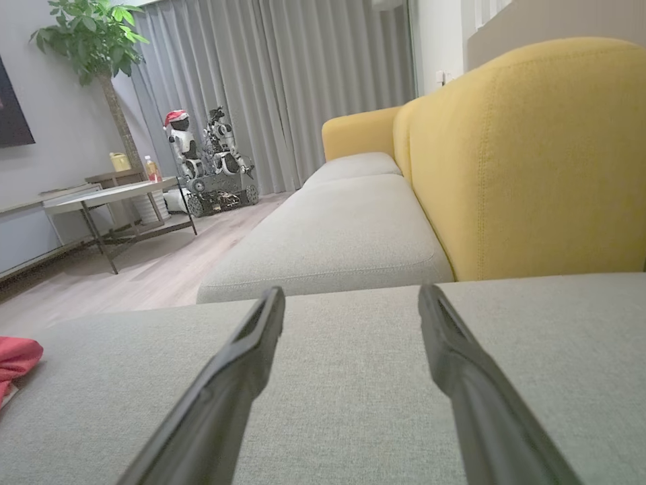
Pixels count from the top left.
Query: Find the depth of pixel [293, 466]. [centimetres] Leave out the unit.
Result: 22.7
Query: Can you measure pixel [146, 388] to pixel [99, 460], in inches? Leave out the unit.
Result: 3.3
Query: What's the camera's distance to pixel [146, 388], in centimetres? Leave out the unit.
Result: 34.7
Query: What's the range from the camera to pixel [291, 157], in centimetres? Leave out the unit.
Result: 383.5
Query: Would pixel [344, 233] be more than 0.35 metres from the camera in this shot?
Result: Yes.
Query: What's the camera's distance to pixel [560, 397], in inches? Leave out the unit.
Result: 9.2
